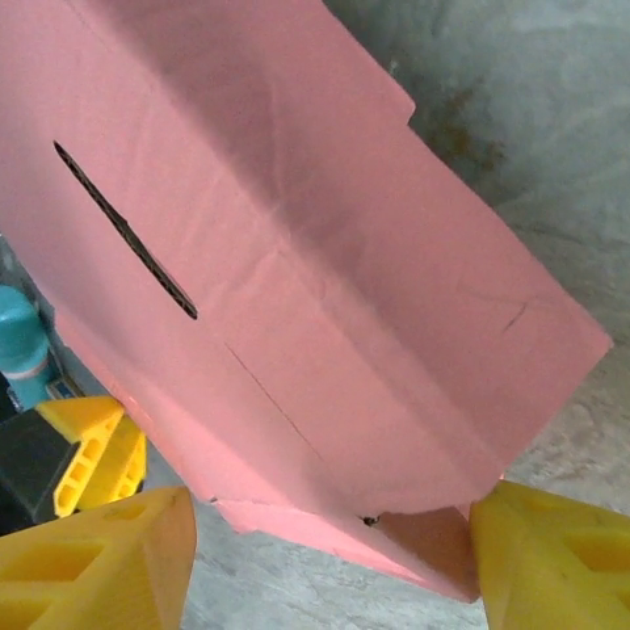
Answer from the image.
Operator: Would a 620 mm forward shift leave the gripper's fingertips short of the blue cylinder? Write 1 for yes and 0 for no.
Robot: 0
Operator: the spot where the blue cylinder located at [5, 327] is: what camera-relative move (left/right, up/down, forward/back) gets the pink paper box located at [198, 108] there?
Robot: left 211 mm, down 32 mm, forward 297 mm
